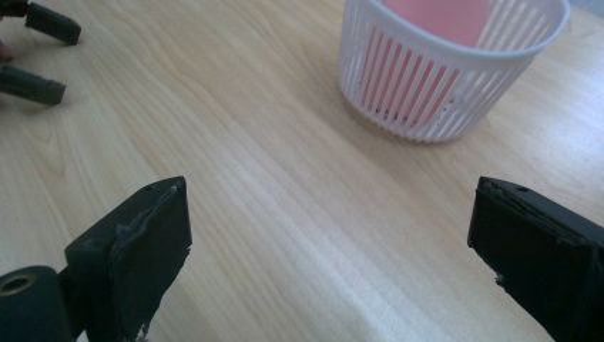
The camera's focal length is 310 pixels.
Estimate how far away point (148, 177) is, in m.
0.230
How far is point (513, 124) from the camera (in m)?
0.249
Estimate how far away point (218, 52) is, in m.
0.304
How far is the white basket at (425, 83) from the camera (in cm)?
20.3
